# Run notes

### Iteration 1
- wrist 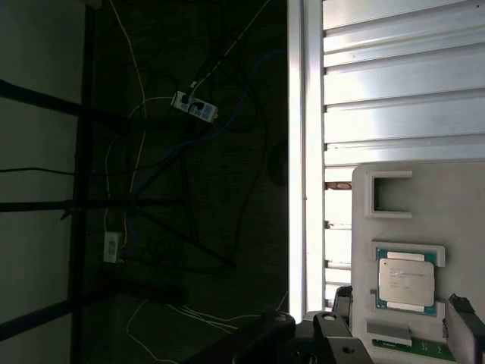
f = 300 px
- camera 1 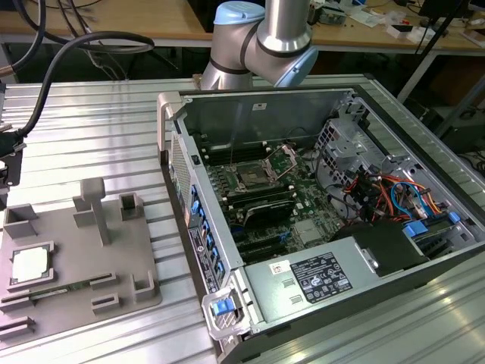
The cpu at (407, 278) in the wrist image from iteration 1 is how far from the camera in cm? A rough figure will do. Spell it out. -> Twenty-four centimetres.
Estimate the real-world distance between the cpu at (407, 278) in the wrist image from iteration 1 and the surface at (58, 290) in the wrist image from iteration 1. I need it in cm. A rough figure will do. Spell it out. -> One hundred sixty-three centimetres.

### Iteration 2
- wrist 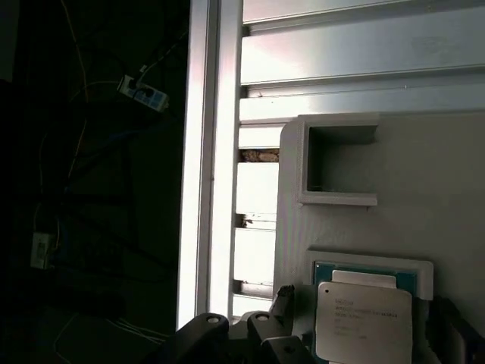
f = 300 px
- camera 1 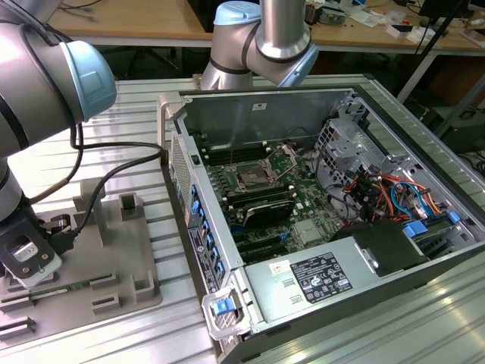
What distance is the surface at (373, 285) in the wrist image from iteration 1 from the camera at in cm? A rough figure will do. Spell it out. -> Twenty-six centimetres.
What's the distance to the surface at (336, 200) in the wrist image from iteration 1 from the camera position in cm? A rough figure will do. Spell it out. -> Twenty-eight centimetres.
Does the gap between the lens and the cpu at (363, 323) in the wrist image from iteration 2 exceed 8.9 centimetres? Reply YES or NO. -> YES.
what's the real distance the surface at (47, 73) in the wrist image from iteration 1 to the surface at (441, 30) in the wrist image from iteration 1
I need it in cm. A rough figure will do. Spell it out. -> One hundred sixty centimetres.
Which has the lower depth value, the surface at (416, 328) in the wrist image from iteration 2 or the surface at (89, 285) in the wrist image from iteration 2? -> The surface at (416, 328) in the wrist image from iteration 2.
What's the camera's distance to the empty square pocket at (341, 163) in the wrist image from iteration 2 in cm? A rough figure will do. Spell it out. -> Fourteen centimetres.
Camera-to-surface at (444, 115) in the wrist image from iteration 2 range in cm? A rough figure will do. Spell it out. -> Thirteen centimetres.
